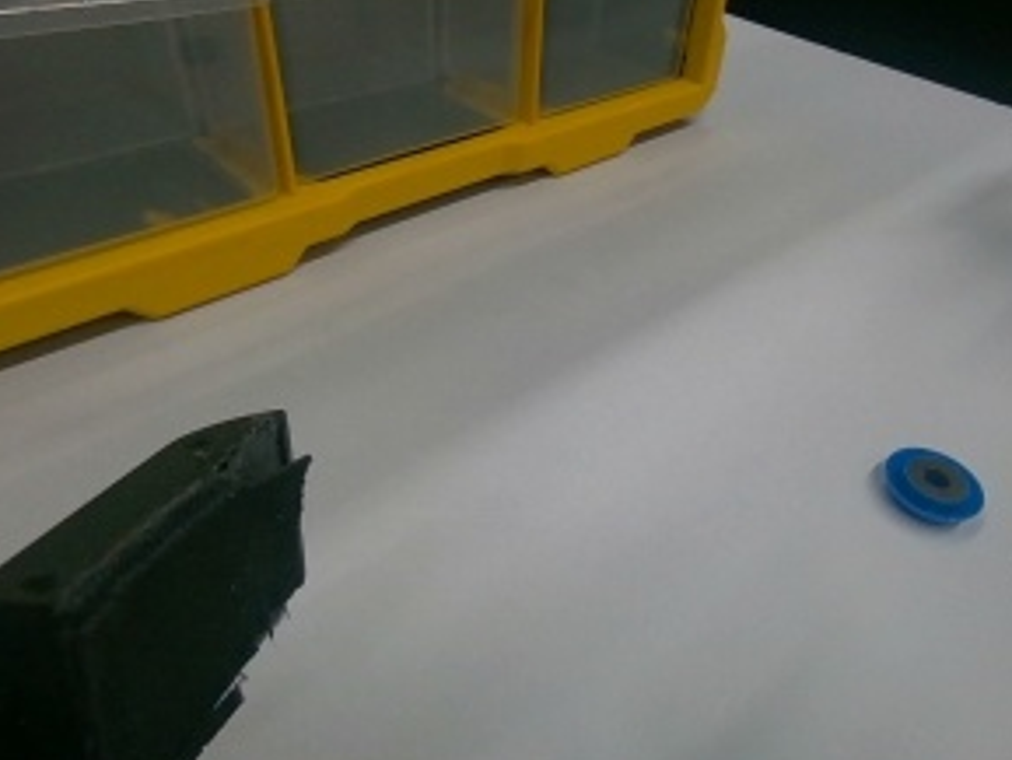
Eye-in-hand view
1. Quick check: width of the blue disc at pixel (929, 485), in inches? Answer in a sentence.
The blue disc at pixel (929, 485) has a width of 1.2 in.
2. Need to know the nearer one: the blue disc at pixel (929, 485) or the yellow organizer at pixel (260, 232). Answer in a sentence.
Comparing the blue disc at pixel (929, 485) and the yellow organizer at pixel (260, 232), the smaller distance from the camera belongs to the blue disc.
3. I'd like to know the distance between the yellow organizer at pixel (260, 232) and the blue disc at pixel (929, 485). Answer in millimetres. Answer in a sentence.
The straight-line distance between the yellow organizer at pixel (260, 232) and the blue disc at pixel (929, 485) is 236 mm.
